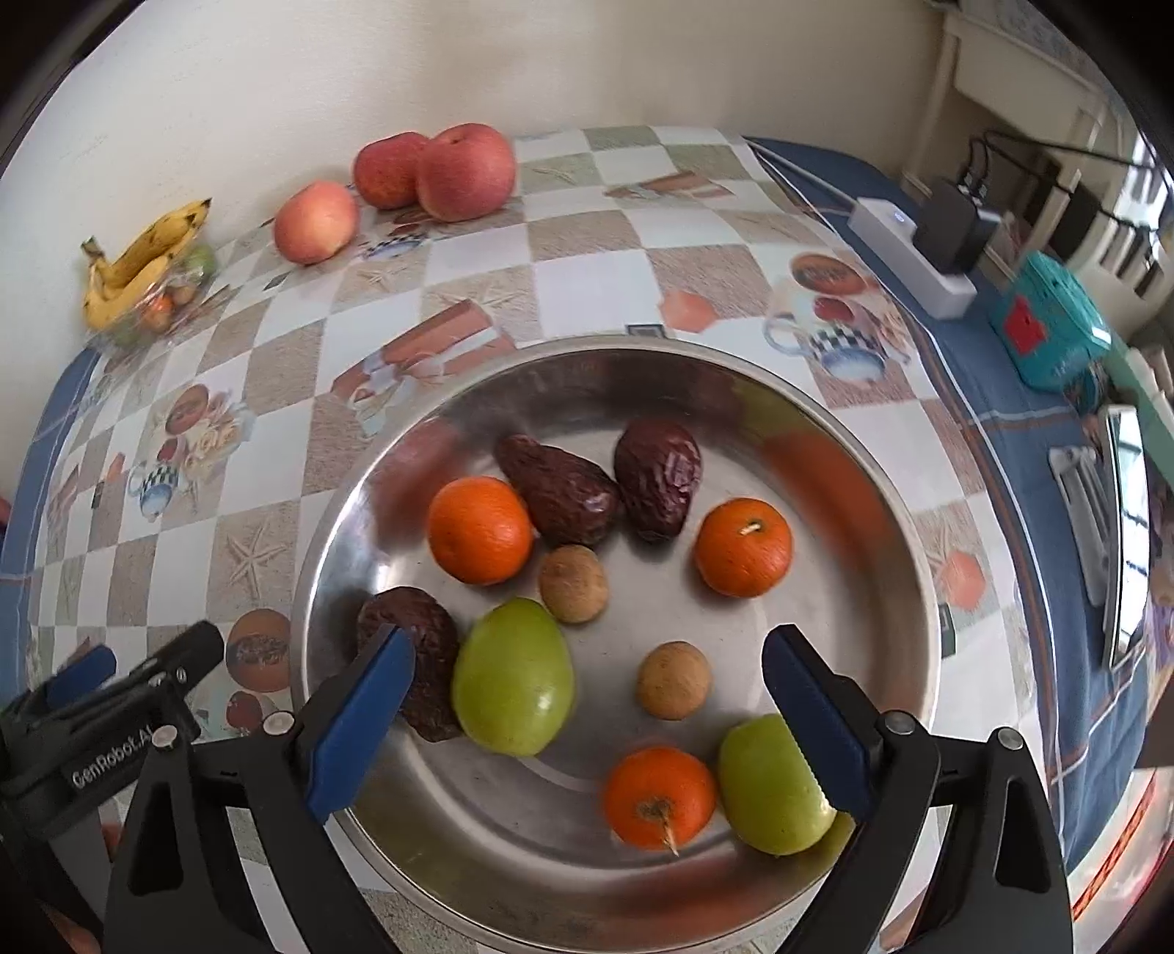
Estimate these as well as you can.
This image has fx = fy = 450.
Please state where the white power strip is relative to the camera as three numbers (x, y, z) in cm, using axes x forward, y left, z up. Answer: (24.3, -23.5, 21.3)
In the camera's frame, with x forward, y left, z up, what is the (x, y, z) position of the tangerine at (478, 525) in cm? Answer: (15.0, 3.6, -0.7)
